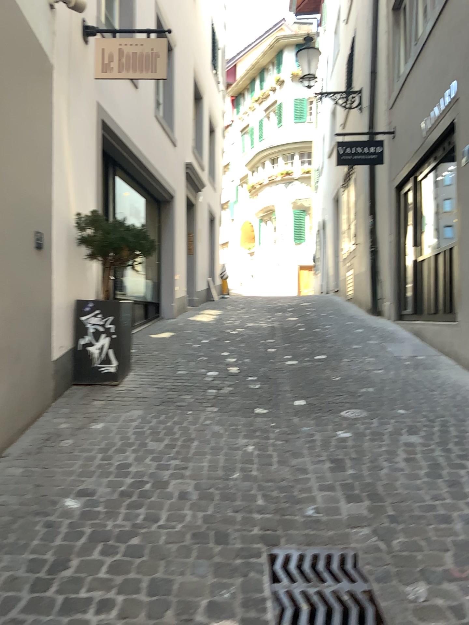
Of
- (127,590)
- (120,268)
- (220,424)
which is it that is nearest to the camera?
(127,590)

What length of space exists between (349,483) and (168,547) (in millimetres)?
1054

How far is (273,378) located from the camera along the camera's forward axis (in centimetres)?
496

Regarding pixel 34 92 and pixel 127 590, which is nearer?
pixel 127 590

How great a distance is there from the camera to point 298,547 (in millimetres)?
2182

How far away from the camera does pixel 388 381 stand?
469 cm

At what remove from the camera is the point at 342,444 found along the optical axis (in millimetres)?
3277

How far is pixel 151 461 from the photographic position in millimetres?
2988

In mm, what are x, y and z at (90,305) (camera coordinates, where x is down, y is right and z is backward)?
(-49, -1300, -4668)

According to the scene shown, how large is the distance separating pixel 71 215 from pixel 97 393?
63.1 inches

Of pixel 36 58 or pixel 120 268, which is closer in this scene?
pixel 36 58

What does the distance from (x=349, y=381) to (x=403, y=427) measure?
1270 millimetres

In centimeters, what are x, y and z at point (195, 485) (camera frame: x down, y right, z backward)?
(91, -21, -270)

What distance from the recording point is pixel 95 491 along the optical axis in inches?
103

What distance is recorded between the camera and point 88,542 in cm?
218

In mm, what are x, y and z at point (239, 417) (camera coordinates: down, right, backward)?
(782, 28, -3811)

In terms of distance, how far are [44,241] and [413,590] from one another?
3273 mm

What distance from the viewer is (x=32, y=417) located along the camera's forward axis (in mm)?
3588

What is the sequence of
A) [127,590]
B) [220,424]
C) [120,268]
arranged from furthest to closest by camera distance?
[120,268] → [220,424] → [127,590]

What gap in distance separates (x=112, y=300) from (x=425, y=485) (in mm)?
3091

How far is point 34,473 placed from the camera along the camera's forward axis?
2.82 meters

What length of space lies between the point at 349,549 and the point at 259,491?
0.62m
